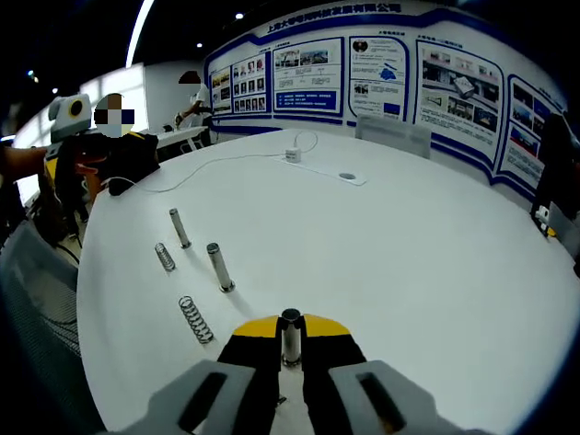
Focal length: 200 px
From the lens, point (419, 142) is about 81.1 centimetres away.
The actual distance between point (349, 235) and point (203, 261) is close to 19.8 centimetres.
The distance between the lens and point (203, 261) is 22.1 centimetres.
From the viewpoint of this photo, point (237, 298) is 17.9 centimetres away.
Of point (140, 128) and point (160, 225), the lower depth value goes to point (160, 225).
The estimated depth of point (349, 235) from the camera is 26.1 centimetres.
